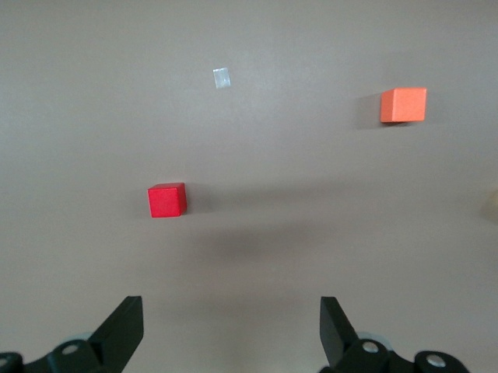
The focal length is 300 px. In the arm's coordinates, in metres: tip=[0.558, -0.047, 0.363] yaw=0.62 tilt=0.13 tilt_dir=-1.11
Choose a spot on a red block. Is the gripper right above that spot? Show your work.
Red block: pixel (166, 197)
Spot straight below the gripper: (249, 179)
Offset right in the image ≈ -0.131 m
Offset up in the image ≈ -0.018 m
Image right, in the arm's axes = (cos(yaw), sin(yaw)) = (cos(0.62), sin(0.62)) = (0.814, 0.581)
Image up, in the arm's axes = (-sin(yaw), cos(yaw)) = (-0.581, 0.814)
Move = offset right * image right + offset up * image up = -0.131 * (0.814, 0.581) + (-0.018) * (-0.581, 0.814) = (-0.096, -0.091) m
New position = tip + move = (0.558, -0.047) + (-0.096, -0.091) = (0.462, -0.138) m
Length of the move = sqrt((-0.096)^2 + (-0.091)^2) = 0.132 m
Lined up (within 0.02 m)? 0.132 >= 0.02, so no
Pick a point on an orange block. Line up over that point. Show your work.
Orange block: pixel (401, 104)
Spot straight below the gripper: (249, 179)
Offset right in the image ≈ 0.233 m
Offset up in the image ≈ 0.119 m
Image right, in the arm's axes = (cos(yaw), sin(yaw)) = (cos(0.62), sin(0.62)) = (0.814, 0.581)
Image up, in the arm's axes = (-sin(yaw), cos(yaw)) = (-0.581, 0.814)
Move = offset right * image right + offset up * image up = 0.233 * (0.814, 0.581) + 0.119 * (-0.581, 0.814) = (0.121, 0.232) m
New position = tip + move = (0.558, -0.047) + (0.121, 0.232) = (0.679, 0.185) m
Length of the move = sqrt(0.121^2 + 0.232^2) = 0.262 m
Lined up already (within 0.02 m)? 0.262 >= 0.02, so no
